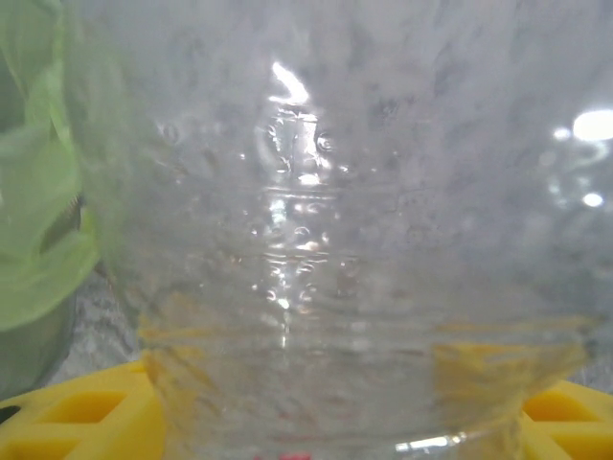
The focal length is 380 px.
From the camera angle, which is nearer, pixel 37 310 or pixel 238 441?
pixel 238 441

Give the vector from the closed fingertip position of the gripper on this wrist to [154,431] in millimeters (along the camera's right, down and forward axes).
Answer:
(-26, -4, -35)

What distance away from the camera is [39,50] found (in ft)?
0.80

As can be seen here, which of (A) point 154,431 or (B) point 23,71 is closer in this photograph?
(A) point 154,431

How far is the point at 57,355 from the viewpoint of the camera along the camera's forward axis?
0.34 meters

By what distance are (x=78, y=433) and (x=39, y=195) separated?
0.13 m

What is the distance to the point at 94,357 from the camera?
1.201ft

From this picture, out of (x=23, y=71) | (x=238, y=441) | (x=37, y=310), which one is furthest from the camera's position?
(x=23, y=71)

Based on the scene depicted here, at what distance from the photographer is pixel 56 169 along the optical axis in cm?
15.8

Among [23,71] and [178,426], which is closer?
[178,426]

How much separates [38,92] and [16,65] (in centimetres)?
14.1

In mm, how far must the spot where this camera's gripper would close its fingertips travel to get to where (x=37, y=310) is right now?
183

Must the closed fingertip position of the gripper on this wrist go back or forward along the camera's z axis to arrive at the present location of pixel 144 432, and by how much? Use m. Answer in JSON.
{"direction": "back", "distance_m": 0.035}

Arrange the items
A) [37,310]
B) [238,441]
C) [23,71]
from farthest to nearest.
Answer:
[23,71] → [37,310] → [238,441]

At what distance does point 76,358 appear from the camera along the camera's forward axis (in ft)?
1.18

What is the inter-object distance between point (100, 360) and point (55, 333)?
0.06 meters

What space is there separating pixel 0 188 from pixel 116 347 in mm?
288

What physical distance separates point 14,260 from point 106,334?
0.819 feet

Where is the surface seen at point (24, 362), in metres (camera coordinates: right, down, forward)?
(-0.224, 0.103, 0.290)

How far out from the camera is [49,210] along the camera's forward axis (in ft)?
0.53

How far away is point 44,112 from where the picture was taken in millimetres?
161

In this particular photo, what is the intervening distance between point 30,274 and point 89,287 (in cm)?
26.0

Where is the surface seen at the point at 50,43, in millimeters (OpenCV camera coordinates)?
(-171, -122, 243)

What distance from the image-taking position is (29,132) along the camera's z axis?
0.15 m

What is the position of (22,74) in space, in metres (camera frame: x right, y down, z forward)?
(-0.205, -0.111, 0.264)

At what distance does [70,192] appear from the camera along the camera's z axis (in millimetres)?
164
